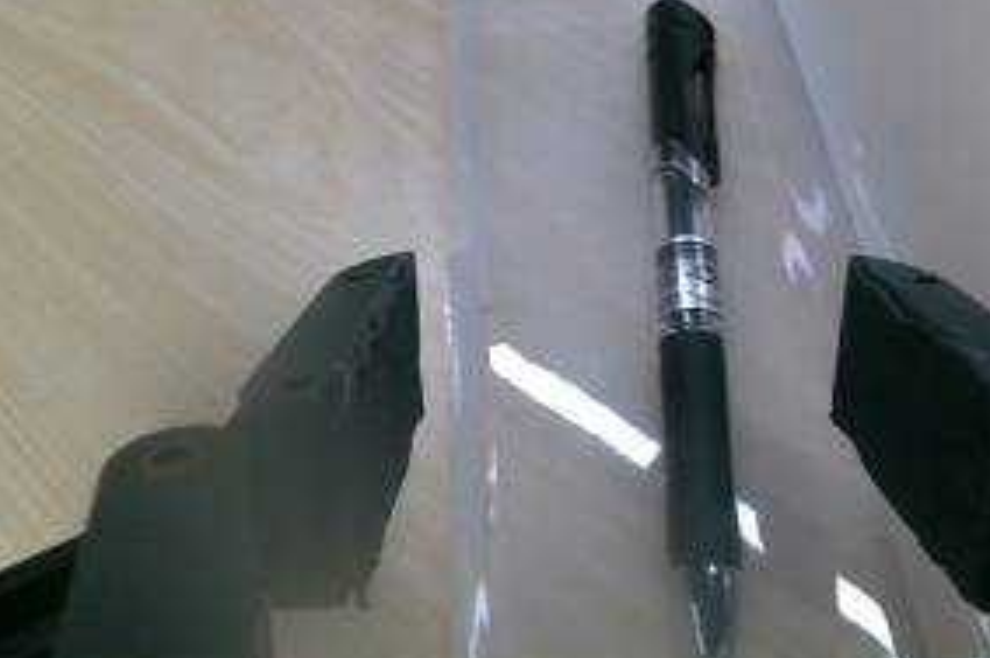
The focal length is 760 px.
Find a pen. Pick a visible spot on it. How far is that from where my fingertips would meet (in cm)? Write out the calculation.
Where the fingertips would meet: pixel (622, 306), depth: about 11.2 cm
Pen: pixel (680, 29), depth: about 17.4 cm
Forward = object depth - fingertip depth = 17.4 - 11.2 = 6.2 cm
Right of the fingertips: about 1.8 cm
Down from the fingertips: about -6.0 cm
Distance = sqrt(forward^2 + right^2 + down^2) = sqrt(6.2^2 + 1.8^2 + (-6.0)^2) = 8.8 cm
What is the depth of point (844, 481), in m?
0.130
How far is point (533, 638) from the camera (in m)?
0.121
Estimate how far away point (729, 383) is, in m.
0.141
